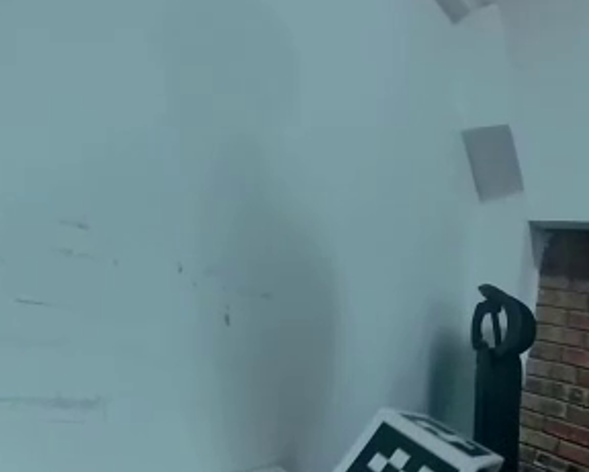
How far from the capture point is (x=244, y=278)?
16.75 inches

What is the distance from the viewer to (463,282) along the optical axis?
0.876 metres

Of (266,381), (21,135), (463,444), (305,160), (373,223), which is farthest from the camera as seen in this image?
(373,223)

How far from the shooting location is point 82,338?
285 millimetres

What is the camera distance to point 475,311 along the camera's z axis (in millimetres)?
715

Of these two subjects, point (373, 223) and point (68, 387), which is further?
point (373, 223)

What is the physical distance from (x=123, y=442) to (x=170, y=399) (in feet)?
0.274

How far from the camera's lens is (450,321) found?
82.4 centimetres

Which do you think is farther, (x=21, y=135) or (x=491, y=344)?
(x=491, y=344)

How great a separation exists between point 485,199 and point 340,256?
0.696 m

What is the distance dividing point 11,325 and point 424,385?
2.845 feet

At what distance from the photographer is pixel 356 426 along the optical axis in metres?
0.553

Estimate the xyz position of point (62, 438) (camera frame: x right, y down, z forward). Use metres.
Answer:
(-0.270, 0.221, 0.244)

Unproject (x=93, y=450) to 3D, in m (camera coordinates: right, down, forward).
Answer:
(-0.242, 0.248, 0.261)

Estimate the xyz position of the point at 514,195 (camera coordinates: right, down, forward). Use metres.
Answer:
(0.675, -0.156, 0.901)

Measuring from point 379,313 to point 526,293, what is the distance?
626 millimetres

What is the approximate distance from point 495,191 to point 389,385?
2.309 ft

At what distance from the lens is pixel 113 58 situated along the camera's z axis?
0.344 meters

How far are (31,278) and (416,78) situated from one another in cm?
90.8

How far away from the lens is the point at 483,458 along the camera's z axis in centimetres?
12.2

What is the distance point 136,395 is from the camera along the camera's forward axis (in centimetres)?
31.0

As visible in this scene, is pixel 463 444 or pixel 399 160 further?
pixel 399 160

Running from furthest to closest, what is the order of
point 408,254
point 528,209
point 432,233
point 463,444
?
point 528,209 > point 432,233 > point 408,254 > point 463,444
